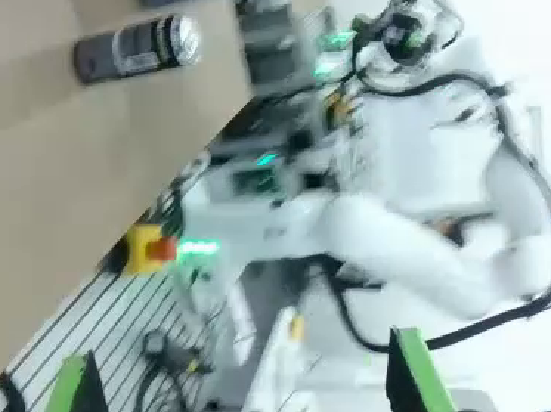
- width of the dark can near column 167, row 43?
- 0.052 metres
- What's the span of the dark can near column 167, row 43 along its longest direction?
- 0.141 metres
